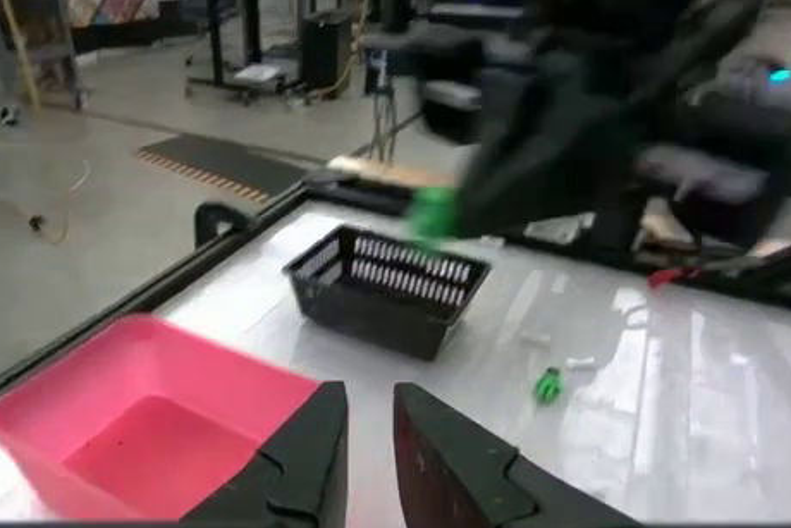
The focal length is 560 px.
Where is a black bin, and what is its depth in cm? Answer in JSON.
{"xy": [406, 315], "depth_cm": 43.6}
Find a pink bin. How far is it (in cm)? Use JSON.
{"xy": [141, 418], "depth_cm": 40.3}
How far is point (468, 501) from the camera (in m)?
0.07
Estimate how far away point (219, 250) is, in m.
0.59
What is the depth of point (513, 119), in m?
0.24
